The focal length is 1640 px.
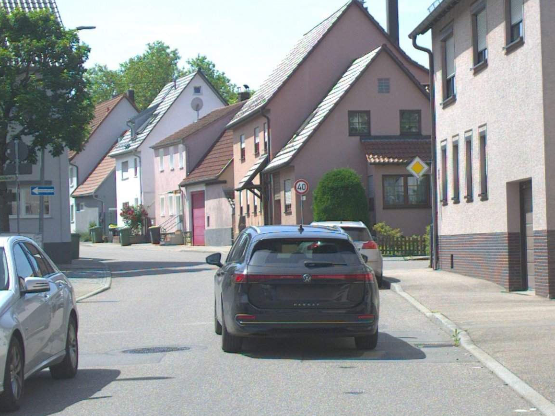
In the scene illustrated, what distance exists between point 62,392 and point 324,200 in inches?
1974

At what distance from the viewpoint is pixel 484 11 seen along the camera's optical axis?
3630 cm

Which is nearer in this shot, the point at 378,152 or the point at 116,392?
the point at 116,392

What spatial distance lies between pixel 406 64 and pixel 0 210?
19.1 meters

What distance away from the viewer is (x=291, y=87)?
70214mm

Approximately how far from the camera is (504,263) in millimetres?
34556

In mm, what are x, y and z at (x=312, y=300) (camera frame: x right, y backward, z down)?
(380, -17700, 988)

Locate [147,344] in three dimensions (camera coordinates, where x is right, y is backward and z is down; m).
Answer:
(-1.67, -20.95, 1.73)

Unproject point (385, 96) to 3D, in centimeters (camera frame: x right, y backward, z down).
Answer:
(435, -6588, -443)

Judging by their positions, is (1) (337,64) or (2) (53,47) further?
(1) (337,64)

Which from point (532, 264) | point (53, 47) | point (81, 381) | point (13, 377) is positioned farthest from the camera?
point (53, 47)

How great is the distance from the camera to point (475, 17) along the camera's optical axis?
37597mm

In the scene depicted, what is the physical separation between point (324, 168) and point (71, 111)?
16.4 metres

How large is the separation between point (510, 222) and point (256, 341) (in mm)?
16365

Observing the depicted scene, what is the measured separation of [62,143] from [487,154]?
1857 centimetres

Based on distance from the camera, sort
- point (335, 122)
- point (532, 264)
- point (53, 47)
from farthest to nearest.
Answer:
point (335, 122), point (53, 47), point (532, 264)

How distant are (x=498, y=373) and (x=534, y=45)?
15418 millimetres

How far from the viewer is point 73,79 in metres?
50.7

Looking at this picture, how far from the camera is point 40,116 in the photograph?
50863 mm

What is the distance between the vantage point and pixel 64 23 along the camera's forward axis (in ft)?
171

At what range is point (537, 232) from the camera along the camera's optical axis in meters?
32.4

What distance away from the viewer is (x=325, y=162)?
65.2 metres

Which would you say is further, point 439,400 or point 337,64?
point 337,64
